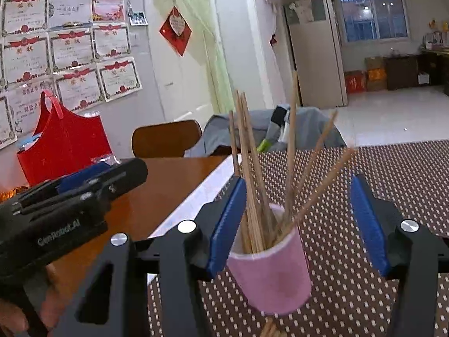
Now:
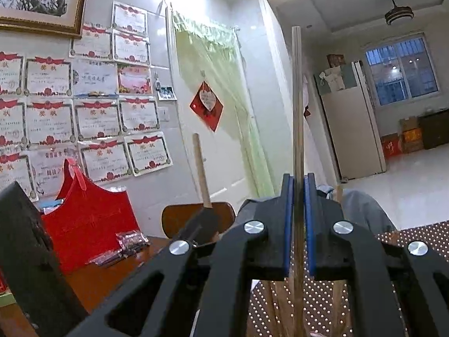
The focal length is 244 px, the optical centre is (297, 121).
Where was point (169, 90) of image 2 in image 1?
[141, 15]
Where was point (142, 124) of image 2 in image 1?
[114, 50]
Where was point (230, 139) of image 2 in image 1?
[196, 63]
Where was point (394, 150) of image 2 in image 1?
[357, 86]
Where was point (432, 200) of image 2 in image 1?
[389, 138]
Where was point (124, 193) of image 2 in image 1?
[98, 118]
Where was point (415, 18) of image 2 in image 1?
out of view
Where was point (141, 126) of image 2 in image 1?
[113, 52]
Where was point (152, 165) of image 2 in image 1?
[122, 90]
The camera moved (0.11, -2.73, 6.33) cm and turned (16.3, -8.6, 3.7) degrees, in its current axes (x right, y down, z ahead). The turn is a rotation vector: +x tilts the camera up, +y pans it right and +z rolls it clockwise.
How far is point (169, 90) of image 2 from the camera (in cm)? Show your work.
Match in image 1: (141, 15)
Lens distortion: too large to triangulate
Estimated depth ≈ 137.4 cm
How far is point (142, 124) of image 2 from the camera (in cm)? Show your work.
Match in image 1: (114, 50)
Lens distortion: too large to triangulate
Estimated depth ≈ 111.2 cm
